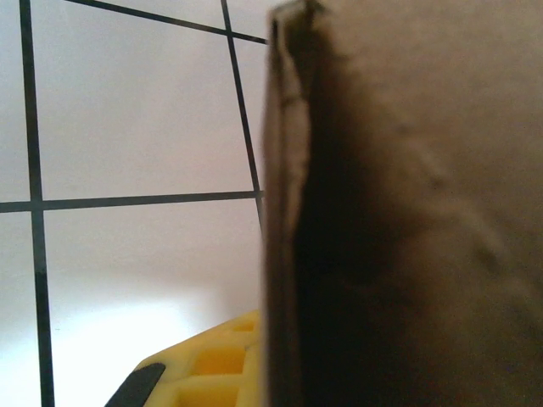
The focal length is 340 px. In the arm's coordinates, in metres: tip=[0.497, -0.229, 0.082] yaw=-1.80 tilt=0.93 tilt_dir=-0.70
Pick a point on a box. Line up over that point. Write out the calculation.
Box: at (406, 211)
Where the gripper would land: (194, 325)
Offset right in the picture: about 0.094 m
Offset up in the picture: about 0.057 m
Picture right, in the arm's axes = (cos(yaw), sin(yaw)) = (cos(-1.80), sin(-1.80)) = (-0.227, -0.974)
Picture up, in the arm's axes = (-sin(yaw), cos(yaw)) = (0.974, -0.227)
Move = offset right * picture right + offset up * picture up = 0.094 * (-0.227, -0.974) + 0.057 * (0.974, -0.227) = (0.034, -0.104) m
Goal = tip + move = (0.497, -0.229) + (0.034, -0.104) = (0.531, -0.333) m
Length of the move = sqrt(0.034^2 + (-0.104)^2) = 0.109 m
Lined up already (within 0.02 m)? 0.109 >= 0.02, so no
